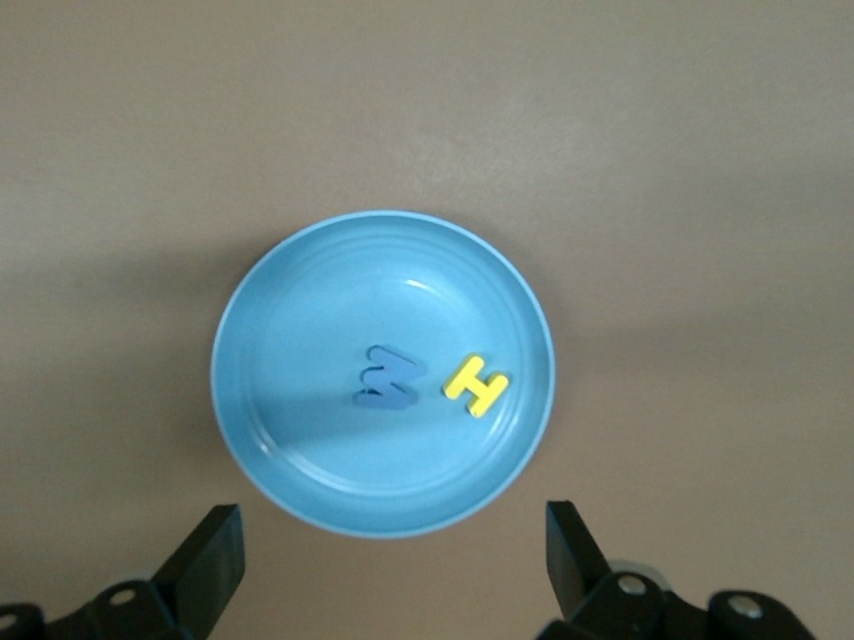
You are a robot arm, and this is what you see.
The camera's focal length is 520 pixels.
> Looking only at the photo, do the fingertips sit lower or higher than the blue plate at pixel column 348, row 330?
Lower
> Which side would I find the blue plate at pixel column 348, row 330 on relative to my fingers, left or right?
Left
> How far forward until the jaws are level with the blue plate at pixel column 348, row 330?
15.1 centimeters
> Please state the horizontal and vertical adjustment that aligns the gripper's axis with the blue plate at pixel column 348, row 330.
Left: 3.6 centimeters, then up: 3.8 centimeters
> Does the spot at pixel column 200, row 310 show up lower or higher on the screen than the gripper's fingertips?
Higher
